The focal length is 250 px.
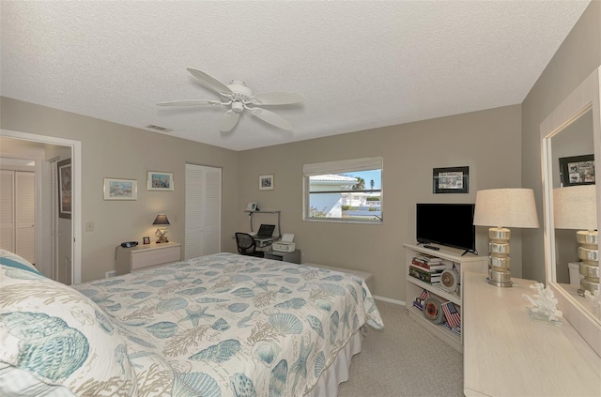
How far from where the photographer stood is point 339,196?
4.12m

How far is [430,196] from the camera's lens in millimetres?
3225

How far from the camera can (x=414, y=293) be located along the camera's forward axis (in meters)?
3.16

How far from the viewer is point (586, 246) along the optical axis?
1.14 m

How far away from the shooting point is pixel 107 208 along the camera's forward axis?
135 inches

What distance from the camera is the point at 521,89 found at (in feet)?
7.77

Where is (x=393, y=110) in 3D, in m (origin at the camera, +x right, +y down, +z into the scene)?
(1.10, -1.04, 2.93)

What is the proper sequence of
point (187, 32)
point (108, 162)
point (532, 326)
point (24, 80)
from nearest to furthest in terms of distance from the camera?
1. point (532, 326)
2. point (187, 32)
3. point (24, 80)
4. point (108, 162)

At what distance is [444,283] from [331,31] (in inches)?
103

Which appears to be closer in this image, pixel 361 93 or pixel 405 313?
pixel 361 93

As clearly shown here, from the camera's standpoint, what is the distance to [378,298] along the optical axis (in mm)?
3564

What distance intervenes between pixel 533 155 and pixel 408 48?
165 centimetres

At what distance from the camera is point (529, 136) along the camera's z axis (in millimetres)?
2453

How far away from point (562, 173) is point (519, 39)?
0.94 m

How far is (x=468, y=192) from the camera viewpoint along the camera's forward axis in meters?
2.98

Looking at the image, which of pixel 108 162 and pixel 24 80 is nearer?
pixel 24 80

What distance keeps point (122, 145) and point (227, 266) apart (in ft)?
8.19

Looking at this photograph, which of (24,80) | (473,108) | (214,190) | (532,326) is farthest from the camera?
(214,190)

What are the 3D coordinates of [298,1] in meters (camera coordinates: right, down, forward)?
(-0.01, -1.05, 1.33)

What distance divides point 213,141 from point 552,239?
446 centimetres

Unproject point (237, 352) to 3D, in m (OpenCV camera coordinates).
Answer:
(-0.29, 0.71, 1.14)

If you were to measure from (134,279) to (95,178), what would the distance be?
6.51 feet

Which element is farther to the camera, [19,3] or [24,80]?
[24,80]
